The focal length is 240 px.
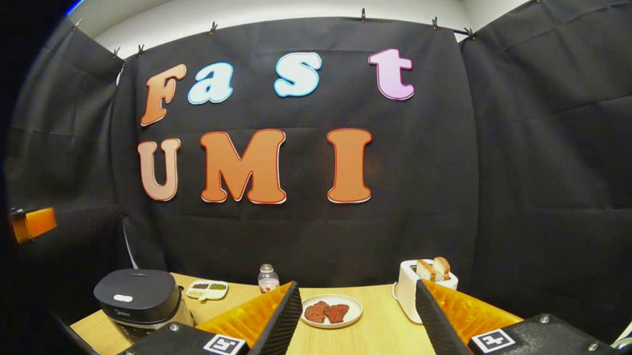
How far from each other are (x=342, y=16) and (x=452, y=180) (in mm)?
998

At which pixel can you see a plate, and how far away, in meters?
[330, 311], 0.607 meters

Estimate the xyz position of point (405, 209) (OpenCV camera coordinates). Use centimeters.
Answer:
(33.2, 13.8, 83.3)

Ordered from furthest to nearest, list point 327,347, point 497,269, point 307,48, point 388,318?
point 307,48 → point 497,269 → point 388,318 → point 327,347

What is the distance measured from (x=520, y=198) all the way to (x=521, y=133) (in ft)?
0.916

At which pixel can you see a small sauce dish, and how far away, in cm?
[208, 289], 74.9 cm

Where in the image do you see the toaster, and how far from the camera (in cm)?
[408,289], 55.1 cm

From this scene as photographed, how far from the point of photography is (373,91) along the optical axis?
857mm

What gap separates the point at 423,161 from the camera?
837mm

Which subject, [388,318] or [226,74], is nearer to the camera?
[388,318]

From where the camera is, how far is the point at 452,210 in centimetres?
81.7

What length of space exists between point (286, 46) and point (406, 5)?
0.768 m

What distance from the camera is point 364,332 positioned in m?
0.491

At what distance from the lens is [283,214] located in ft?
2.846

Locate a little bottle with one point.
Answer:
(267, 277)

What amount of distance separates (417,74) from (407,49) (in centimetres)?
16.3

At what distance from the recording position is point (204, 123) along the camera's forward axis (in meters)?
0.903

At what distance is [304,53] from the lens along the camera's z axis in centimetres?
87.8

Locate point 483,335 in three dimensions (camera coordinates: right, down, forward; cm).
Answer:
(6.0, 7.0, 5.3)

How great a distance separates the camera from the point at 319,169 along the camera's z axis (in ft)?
2.819

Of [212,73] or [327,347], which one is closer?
[327,347]

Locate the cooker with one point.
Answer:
(136, 296)
